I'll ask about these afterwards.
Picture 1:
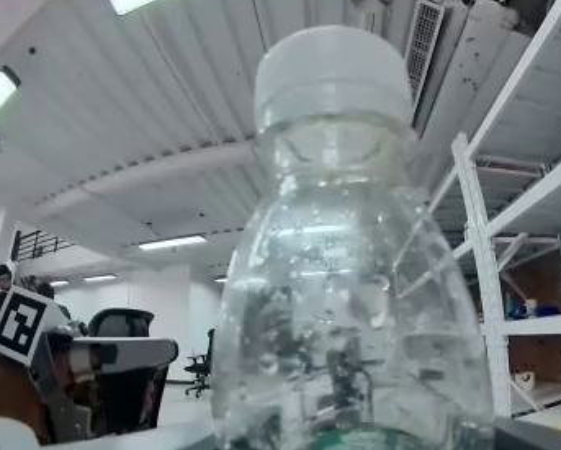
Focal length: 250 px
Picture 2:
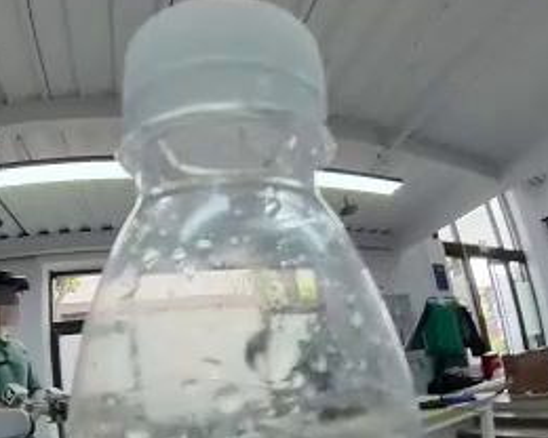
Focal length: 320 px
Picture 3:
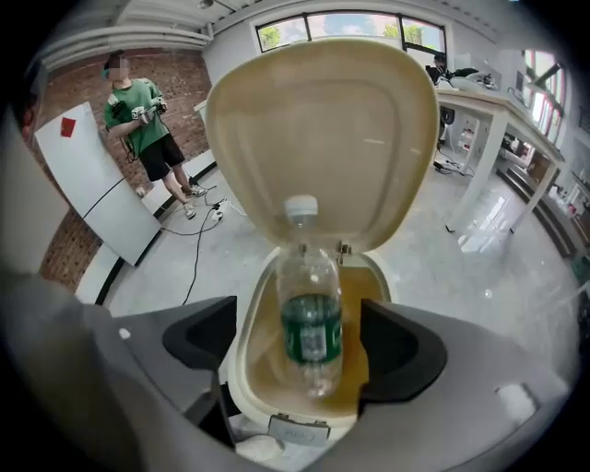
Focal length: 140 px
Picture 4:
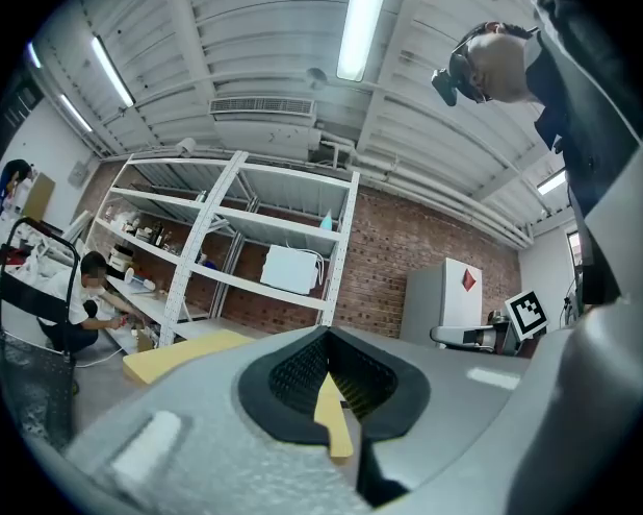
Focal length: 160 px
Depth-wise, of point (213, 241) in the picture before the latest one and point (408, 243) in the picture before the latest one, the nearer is point (408, 243) in the picture before the latest one.
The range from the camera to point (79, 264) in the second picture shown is 3.25 meters.
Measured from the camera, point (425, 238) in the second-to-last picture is 0.60 meters away.
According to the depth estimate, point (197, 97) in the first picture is 2.13 meters from the camera.
